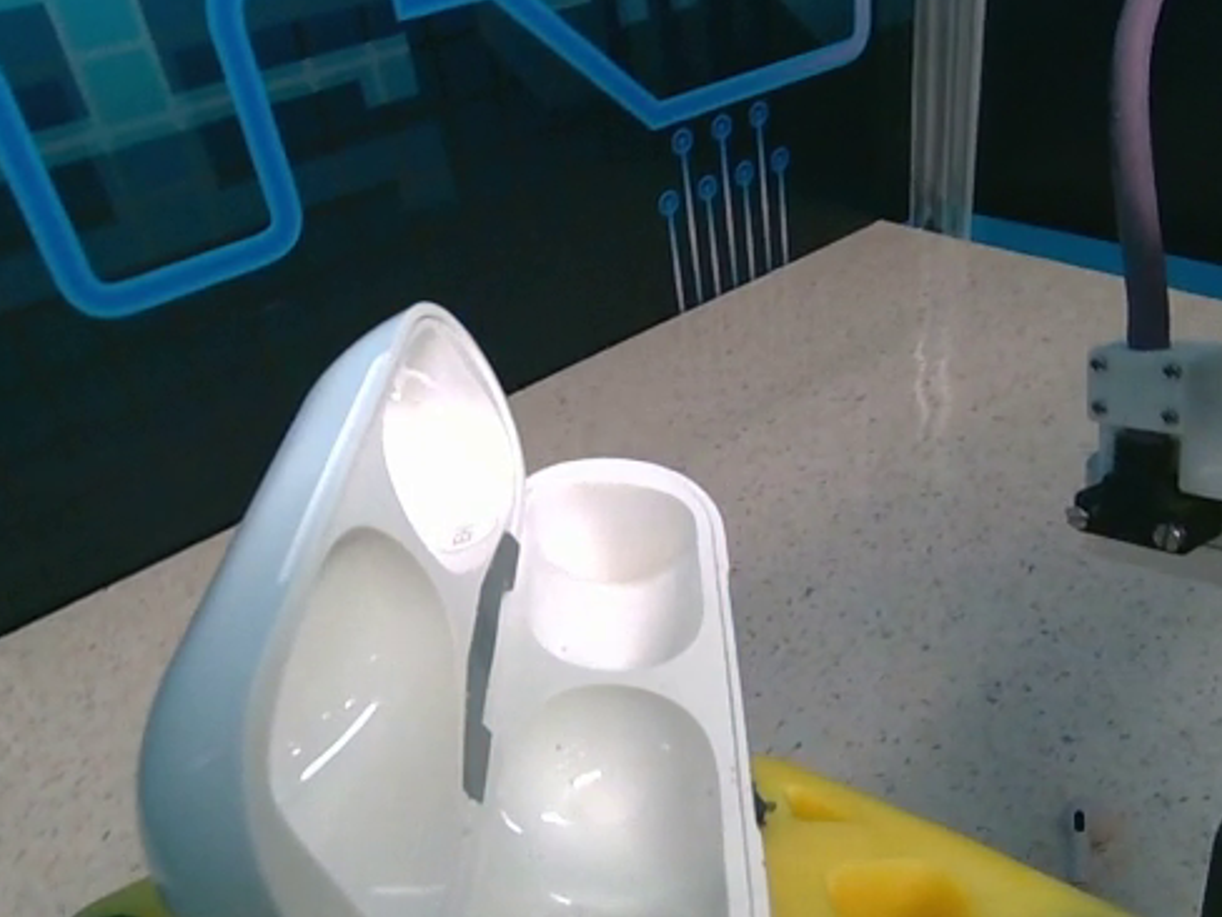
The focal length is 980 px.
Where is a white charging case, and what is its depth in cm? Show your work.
Location: (421, 772)
Edges: (217, 577), (763, 850)
Apparent size = sqrt((763 - 217)^2 + (850 - 577)^2) = 610 px
True size: about 3.9 cm
Distance = focal length * true size / apparent size = 980 * 3.9 / 610 = 6.3 cm
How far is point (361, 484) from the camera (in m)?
0.07
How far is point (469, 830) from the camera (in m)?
0.07
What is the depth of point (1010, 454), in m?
0.53
